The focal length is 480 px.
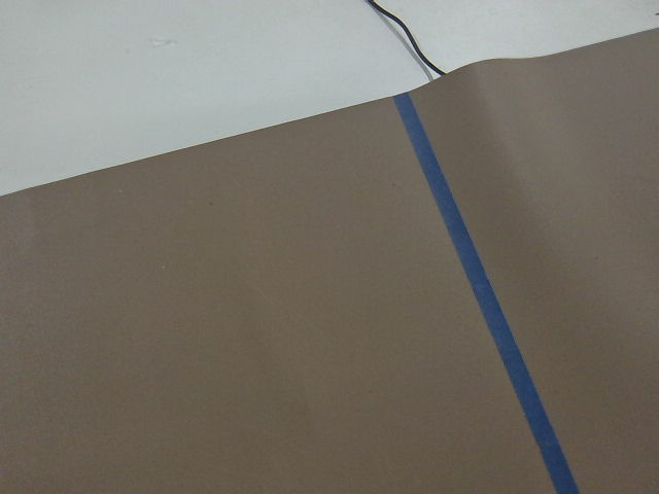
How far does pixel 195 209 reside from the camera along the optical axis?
28.1 centimetres

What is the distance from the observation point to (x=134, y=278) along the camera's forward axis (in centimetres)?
26.7

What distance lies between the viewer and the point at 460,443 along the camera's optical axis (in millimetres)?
231

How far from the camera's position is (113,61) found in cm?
44.8

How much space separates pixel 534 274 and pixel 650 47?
7.20 inches

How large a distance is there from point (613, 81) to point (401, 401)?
241 mm

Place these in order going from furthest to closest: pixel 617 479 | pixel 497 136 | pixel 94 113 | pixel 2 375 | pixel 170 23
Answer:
pixel 170 23
pixel 94 113
pixel 497 136
pixel 2 375
pixel 617 479

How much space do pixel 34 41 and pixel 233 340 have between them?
0.399 meters

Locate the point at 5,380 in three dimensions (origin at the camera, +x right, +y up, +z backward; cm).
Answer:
(-17.0, -6.8, -25.0)

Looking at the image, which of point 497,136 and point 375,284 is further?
point 497,136

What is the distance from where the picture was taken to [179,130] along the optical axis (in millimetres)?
418

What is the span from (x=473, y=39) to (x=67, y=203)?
0.379m

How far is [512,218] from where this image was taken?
0.889ft

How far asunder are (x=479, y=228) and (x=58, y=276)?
9.39 inches

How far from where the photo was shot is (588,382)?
0.783 feet

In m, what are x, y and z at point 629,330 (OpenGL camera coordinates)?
(0.155, -0.042, -0.247)

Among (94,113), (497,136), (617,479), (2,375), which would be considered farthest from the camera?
(94,113)

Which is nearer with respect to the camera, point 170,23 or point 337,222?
point 337,222

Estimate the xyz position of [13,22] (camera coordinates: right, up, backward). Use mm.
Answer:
(-312, 225, -469)

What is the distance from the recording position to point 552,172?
0.921ft

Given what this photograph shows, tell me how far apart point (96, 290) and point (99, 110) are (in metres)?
0.232

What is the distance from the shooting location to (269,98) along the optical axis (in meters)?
0.430

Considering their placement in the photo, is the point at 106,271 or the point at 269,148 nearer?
the point at 106,271
